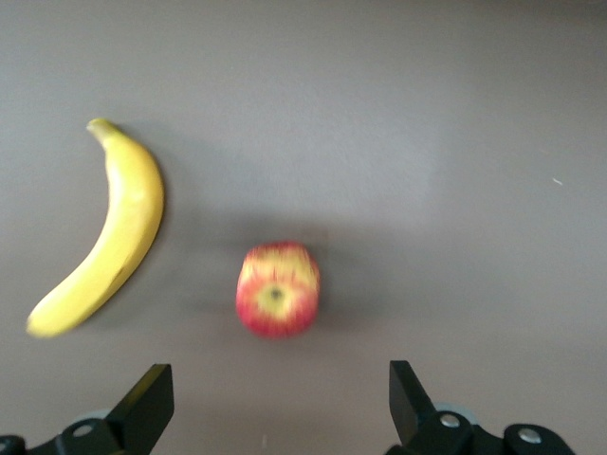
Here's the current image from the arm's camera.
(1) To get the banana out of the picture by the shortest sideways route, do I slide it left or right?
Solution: Left
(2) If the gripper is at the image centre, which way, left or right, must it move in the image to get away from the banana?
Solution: Right
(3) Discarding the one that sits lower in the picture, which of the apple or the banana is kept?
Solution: The banana
